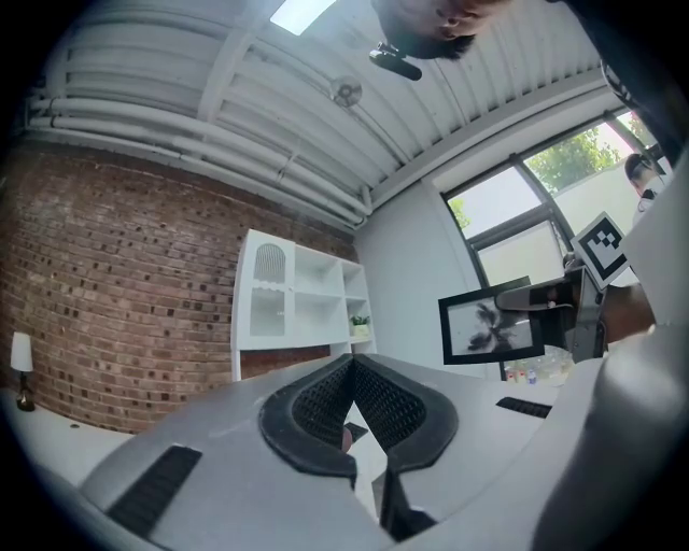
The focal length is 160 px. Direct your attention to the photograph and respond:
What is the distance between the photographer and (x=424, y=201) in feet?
4.868

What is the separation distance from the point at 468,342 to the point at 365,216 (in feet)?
5.781

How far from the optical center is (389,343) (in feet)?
4.909

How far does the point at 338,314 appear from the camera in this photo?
46.00 inches

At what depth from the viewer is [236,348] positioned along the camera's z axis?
614 millimetres

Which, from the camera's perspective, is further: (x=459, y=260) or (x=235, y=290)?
(x=459, y=260)

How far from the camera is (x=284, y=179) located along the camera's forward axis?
1.169 metres

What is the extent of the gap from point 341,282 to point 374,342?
1.832 feet

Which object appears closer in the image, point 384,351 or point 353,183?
point 384,351

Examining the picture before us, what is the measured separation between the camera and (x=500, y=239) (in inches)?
47.29

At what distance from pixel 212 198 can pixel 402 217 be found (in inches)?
68.89

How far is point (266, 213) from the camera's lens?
1286 mm

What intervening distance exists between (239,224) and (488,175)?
242.7 centimetres

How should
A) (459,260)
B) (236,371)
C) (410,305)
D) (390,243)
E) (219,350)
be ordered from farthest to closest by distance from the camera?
1. (390,243)
2. (410,305)
3. (459,260)
4. (219,350)
5. (236,371)

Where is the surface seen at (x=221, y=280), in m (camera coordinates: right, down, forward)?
(-0.828, 0.041, 0.894)

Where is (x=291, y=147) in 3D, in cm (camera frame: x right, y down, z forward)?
(-51.8, -112.4, 119.1)

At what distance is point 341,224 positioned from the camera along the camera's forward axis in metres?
1.933

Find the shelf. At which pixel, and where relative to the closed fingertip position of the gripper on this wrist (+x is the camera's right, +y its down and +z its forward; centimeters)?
(299,300), offset (-36.5, 14.1, 102.6)
